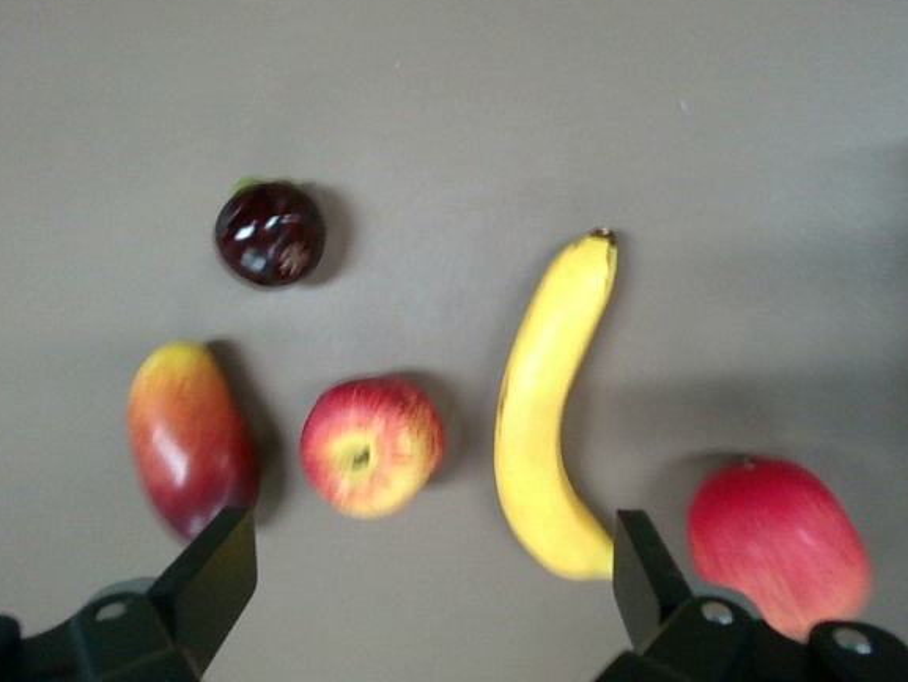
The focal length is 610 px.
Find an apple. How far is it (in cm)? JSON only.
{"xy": [370, 448], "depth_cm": 30.9}
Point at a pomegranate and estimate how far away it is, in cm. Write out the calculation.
Position in the image: (779, 539)
Edges: (708, 582), (846, 513)
Size in the image = √((846 − 708)² + (582 − 513)²) = 154 px
True size ≈ 6.8 cm
Depth = focal length × true size ÷ size in the image = 610 × 6.8 ÷ 154 = 26.9 cm
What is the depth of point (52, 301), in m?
0.41
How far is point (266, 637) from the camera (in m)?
0.40
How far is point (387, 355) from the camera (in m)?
0.37
